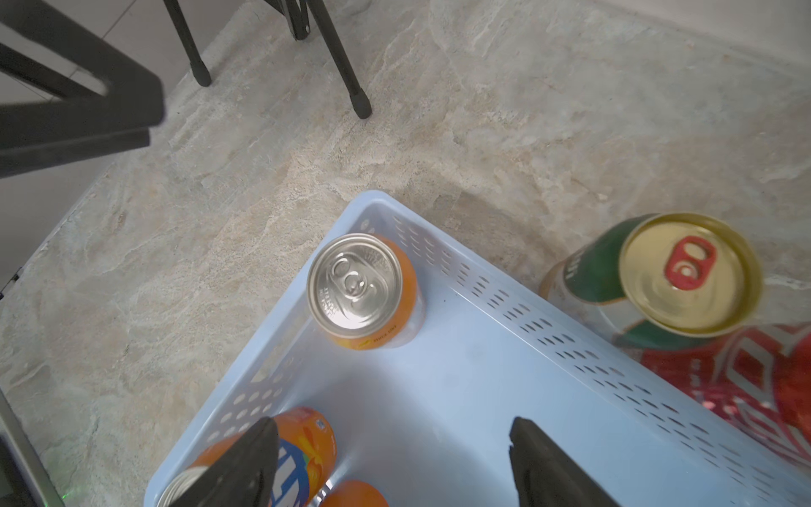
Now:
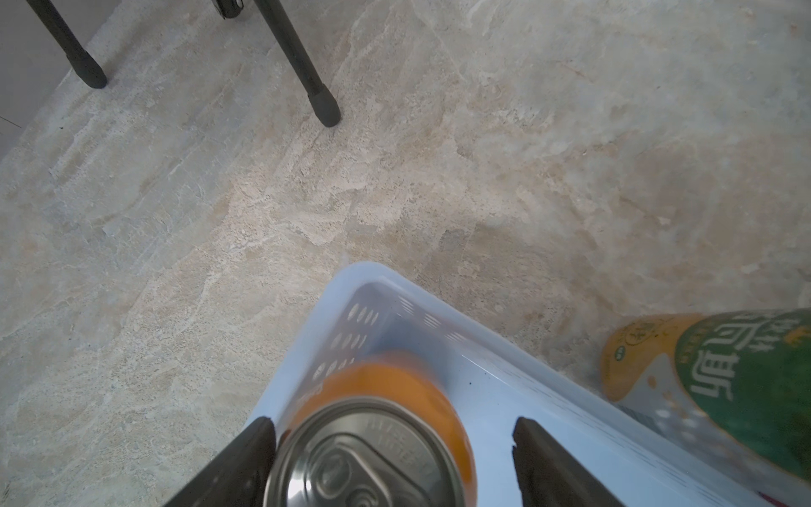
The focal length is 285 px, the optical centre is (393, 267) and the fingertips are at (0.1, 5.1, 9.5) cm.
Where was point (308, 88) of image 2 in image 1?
[350, 90]
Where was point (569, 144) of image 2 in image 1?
[537, 138]
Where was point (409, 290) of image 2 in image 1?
[400, 209]
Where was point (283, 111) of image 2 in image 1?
[331, 106]
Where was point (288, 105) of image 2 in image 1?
[335, 102]
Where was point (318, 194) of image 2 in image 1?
[350, 165]
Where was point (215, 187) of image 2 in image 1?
[279, 157]
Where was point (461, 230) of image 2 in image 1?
[450, 196]
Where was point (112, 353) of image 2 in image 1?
[201, 265]
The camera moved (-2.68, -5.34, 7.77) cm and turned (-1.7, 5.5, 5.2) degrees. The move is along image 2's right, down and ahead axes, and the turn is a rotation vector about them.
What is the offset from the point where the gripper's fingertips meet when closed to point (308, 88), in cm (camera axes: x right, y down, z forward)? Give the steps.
Same point in image 1: (350, 90)
Lens distortion: small
Corrected for the turn = (350, 90) rotated by (1.7, -5.5, -5.2) degrees = (303, 80)
Shift in y = 80 - 88 = -8 px, too small to triangulate
Depth: about 21.2 cm
Right of the camera: about -6.3 cm
Down from the camera: about -12.5 cm
From the fingertips = (right, down, depth) - fingertips = (-6.3, -12.5, 21.2) - (0.1, 5.1, 9.5) = (-6.4, -17.6, 11.7) cm
Would closing now pinch that exact spot? no
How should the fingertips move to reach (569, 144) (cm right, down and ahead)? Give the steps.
Same point in image 1: (537, 138)
Lens distortion: small
Corrected for the turn = (537, 138) rotated by (1.7, -5.5, -5.2) degrees = (494, 122)
Shift in x = 494 - 569 = -75 px
Pixels from centre = 494 - 393 = 101 px
Depth = (focal length * move right - pixels from centre * move ahead) / shift = (285 * (-2.68) - 101 * 7.77) / (-75) = (-763.8 - 784.77) / (-75) = -1548.57 / (-75) = 20.6 cm
Right of the camera: about 12.7 cm
Down from the camera: about -8.4 cm
From the fingertips = (right, down, depth) - fingertips = (12.7, -8.4, 20.6) - (0.1, 5.1, 9.5) = (12.6, -13.5, 11.1) cm
Would closing now pinch that exact spot? no
